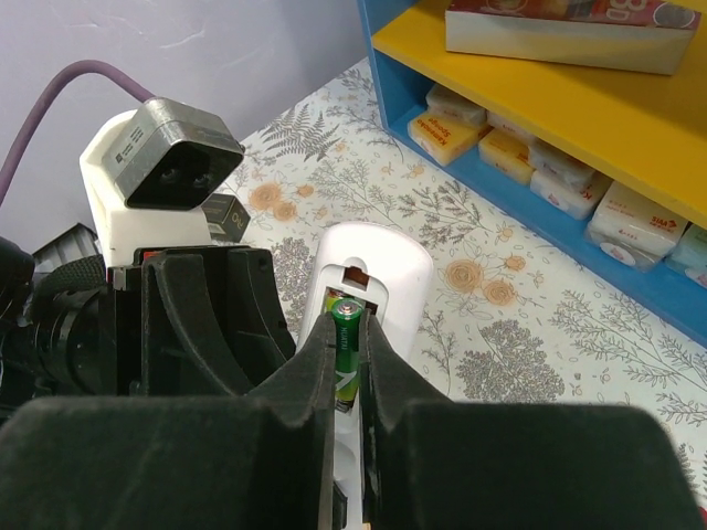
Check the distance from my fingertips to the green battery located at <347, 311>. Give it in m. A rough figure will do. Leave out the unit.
0.01
